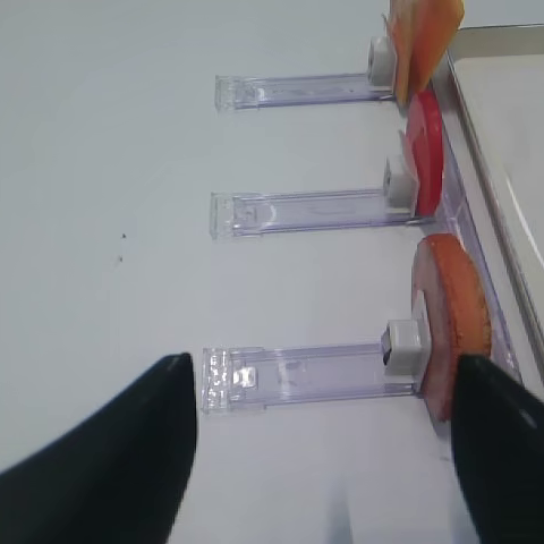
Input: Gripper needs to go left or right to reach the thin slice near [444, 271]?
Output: Right.
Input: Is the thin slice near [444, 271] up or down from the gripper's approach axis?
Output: Down.
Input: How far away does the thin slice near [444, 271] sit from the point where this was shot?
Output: 261 mm.
